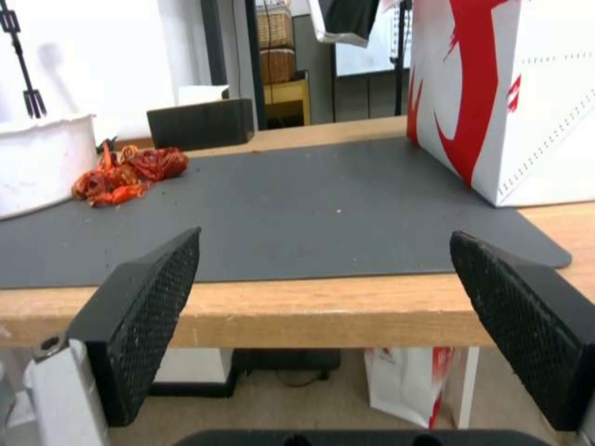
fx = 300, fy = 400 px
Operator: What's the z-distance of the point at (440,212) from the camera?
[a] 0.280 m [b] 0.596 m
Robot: a
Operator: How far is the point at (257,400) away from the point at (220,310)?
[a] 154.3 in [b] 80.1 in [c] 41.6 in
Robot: c
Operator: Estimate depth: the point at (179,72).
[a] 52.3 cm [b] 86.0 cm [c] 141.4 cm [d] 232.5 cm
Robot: b
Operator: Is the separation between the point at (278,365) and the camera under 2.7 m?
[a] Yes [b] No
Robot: a
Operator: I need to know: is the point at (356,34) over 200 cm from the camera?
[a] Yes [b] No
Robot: b
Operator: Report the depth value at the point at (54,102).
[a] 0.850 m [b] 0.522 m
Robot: a
